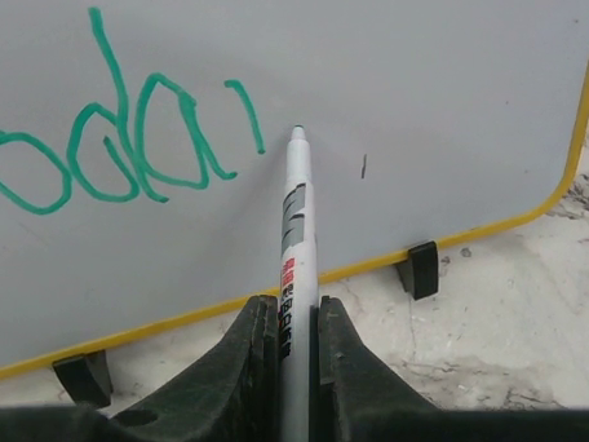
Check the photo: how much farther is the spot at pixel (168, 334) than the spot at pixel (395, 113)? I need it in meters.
0.074 m
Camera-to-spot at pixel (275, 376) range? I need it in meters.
0.116 m
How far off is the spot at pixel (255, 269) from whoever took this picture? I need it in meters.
0.232 m
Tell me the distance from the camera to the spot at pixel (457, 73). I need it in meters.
0.188 m
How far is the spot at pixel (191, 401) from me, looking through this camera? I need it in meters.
0.079 m
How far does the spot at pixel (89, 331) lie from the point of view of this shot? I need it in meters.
0.237 m
